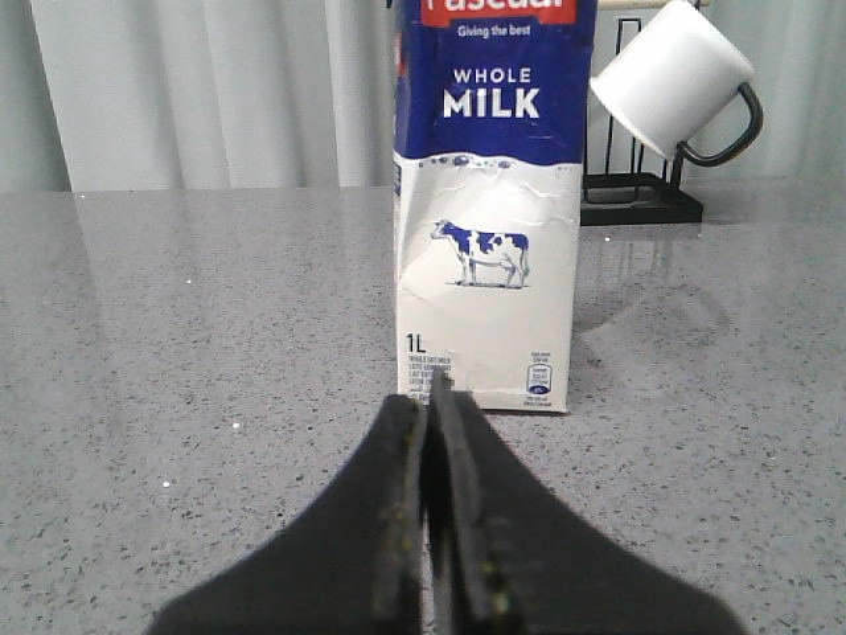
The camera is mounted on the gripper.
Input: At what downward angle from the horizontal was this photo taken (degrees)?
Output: 25
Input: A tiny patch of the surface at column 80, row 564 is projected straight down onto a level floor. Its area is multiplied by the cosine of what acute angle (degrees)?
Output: 0
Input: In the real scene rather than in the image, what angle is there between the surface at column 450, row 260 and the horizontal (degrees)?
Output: 84
